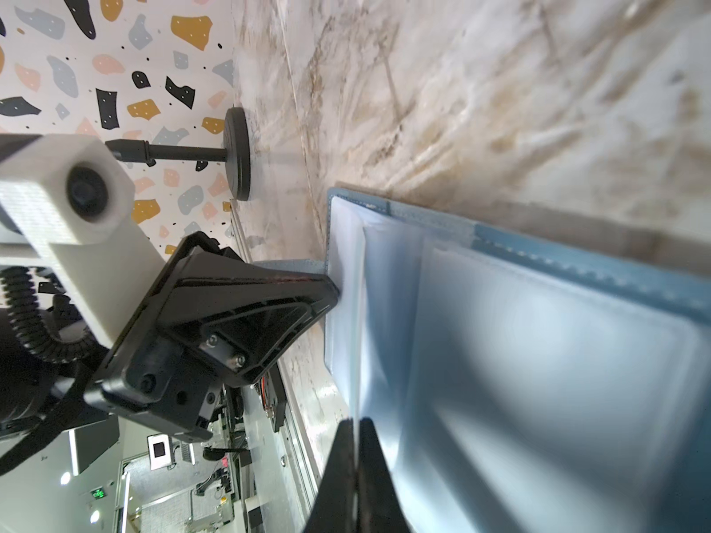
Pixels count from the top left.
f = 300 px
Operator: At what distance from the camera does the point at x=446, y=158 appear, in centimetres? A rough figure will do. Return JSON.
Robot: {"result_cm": 9}
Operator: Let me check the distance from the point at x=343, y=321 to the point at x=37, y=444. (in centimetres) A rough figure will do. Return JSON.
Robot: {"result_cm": 17}
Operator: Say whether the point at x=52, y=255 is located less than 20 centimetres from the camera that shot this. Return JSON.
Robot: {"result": true}
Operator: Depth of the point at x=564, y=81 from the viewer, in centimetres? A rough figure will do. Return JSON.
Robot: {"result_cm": 6}
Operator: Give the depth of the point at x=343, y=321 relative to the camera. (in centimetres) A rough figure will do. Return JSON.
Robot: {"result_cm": 15}
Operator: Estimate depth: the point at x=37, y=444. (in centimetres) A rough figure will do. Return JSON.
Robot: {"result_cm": 16}
